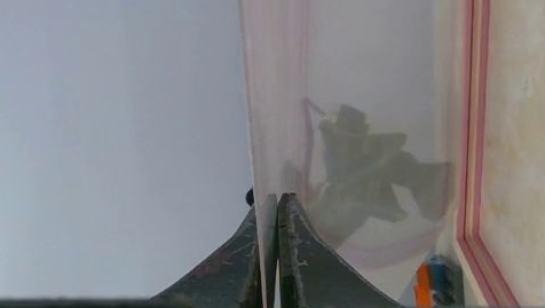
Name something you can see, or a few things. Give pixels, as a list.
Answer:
- clear sheet [344,26]

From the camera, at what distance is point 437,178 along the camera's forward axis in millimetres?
498

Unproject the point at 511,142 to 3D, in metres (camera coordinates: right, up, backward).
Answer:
(0.185, 0.009, -0.375)

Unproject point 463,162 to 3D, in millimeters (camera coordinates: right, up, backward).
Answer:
(186, -8, -476)

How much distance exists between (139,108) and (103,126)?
6.7 cm

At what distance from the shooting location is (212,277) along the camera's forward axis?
0.280ft

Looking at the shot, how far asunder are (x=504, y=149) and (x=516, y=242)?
0.073 meters

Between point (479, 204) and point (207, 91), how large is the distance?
440mm

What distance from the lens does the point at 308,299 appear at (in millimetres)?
74

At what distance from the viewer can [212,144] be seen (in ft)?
2.546

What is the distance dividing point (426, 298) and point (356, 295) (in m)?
0.539

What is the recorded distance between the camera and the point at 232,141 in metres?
0.770

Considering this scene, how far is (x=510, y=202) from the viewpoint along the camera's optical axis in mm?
386

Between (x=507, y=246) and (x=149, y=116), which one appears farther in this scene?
(x=149, y=116)

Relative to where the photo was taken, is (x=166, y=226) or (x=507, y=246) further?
(x=166, y=226)

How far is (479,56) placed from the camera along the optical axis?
427mm

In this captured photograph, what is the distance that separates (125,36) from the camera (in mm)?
759

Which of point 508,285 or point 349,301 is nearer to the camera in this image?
point 349,301
